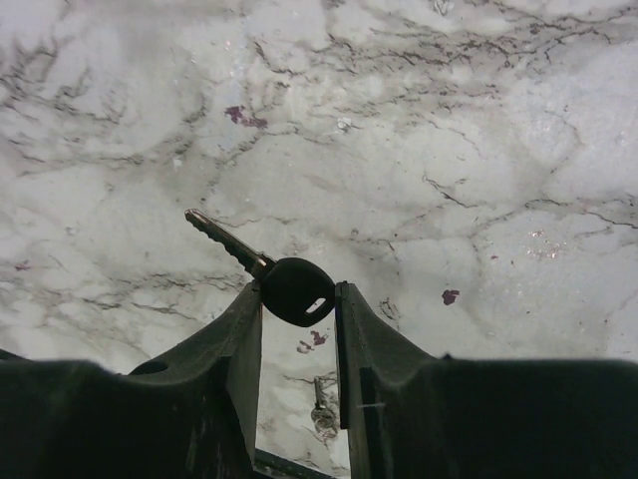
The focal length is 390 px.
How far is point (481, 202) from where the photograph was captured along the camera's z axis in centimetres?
19.2

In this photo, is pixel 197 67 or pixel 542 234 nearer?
pixel 542 234

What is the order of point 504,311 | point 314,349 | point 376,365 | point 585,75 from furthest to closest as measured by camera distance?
point 314,349, point 504,311, point 585,75, point 376,365

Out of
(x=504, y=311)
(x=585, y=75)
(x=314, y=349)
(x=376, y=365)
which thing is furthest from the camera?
(x=314, y=349)

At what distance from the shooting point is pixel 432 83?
7.31 inches

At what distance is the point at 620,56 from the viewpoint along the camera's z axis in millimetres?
165

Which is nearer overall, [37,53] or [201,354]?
[201,354]

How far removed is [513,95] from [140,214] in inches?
8.58

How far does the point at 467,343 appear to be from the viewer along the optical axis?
8.27 inches

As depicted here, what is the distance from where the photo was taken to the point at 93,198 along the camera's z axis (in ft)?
0.817

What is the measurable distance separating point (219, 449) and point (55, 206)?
25.6 cm

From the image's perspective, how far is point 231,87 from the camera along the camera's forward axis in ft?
0.690

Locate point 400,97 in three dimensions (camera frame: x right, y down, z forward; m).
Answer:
(0.038, -0.071, 0.191)

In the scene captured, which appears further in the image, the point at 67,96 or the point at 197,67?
the point at 67,96

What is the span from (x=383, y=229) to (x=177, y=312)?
0.471 ft

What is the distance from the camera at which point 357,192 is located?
0.206 metres

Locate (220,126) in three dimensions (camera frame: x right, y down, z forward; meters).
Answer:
(-0.056, -0.065, 0.217)

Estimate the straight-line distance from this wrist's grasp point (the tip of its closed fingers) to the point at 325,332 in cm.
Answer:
8.7

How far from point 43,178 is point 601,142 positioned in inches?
12.63

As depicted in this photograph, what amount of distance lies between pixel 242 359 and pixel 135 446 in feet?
0.139

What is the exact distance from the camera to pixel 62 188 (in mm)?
253

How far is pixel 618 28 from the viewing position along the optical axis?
0.537ft

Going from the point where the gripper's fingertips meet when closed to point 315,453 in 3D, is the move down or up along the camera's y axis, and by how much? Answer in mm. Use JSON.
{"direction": "down", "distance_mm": 117}

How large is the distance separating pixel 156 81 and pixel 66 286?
15.8cm

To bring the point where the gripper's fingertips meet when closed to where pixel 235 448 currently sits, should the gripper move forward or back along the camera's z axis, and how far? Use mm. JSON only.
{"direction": "back", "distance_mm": 72}

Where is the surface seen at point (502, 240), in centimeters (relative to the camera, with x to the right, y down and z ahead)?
(9.0, -0.1, 19.4)

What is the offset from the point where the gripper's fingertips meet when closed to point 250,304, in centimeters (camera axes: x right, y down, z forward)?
(-1.6, -0.1, -3.2)
